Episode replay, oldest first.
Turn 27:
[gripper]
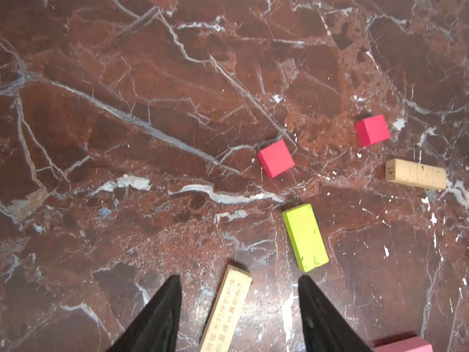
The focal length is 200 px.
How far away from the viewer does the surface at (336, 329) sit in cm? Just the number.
6.1

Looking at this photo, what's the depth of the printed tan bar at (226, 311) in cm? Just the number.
19.0

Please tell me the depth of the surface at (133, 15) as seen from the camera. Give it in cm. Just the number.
22.9

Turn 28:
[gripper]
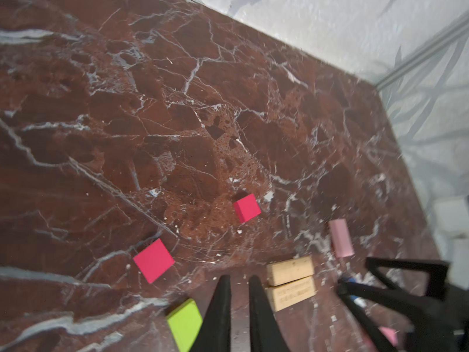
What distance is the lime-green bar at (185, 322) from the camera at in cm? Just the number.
20.7

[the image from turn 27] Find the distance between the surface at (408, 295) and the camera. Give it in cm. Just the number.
22.9

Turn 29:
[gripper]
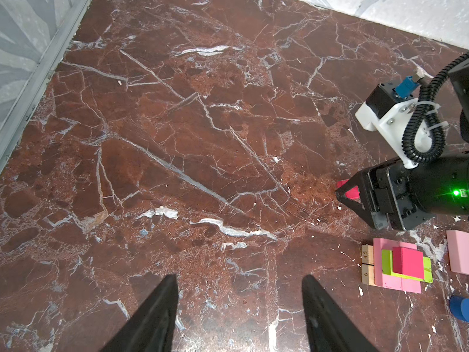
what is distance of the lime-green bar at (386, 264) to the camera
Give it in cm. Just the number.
25.7

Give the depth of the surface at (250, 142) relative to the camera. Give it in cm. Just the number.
32.5

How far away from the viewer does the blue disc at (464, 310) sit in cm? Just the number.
27.2

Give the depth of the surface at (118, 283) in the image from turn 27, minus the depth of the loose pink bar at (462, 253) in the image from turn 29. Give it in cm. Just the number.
-10.2

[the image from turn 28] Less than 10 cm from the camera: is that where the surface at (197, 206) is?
nope

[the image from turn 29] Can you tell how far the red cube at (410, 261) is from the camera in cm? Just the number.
23.7

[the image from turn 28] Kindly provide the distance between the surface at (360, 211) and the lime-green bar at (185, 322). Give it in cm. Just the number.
40.1

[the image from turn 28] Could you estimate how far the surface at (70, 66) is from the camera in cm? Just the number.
25.0

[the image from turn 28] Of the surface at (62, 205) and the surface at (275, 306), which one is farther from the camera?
surface at (275, 306)

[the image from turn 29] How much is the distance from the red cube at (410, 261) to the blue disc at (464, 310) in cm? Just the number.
14.5

